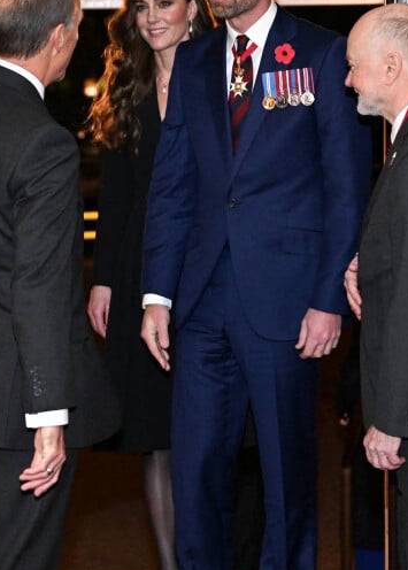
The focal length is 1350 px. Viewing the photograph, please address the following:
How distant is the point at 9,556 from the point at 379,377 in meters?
0.83

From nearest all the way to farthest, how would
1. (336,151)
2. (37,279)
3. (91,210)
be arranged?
(37,279) → (336,151) → (91,210)

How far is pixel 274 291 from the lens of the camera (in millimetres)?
3351

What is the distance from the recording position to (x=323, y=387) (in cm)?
1118

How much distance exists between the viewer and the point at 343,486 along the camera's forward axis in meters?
5.45

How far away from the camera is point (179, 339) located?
11.6ft

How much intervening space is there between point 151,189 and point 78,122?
0.84 meters

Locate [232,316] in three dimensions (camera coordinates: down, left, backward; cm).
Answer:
(8, -7, -340)

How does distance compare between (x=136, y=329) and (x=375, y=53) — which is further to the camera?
(x=136, y=329)

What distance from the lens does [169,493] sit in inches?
155

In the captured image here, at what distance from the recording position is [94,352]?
2.80 m

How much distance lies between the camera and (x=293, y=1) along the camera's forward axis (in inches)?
211

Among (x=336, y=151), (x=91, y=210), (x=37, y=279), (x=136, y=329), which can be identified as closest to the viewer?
(x=37, y=279)

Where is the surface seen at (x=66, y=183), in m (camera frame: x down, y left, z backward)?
(-0.19, 0.26, -2.60)

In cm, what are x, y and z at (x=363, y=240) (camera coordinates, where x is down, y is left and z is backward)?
(-9, -34, -291)

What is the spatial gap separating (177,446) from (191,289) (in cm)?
42

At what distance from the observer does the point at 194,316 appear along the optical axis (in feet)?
11.4

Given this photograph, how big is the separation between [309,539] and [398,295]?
0.96 metres

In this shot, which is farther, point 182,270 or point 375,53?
point 182,270

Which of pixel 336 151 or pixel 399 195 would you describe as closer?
pixel 399 195

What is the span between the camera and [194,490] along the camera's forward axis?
11.4 feet

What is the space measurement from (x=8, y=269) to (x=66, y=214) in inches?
6.1

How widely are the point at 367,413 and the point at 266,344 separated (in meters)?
0.50
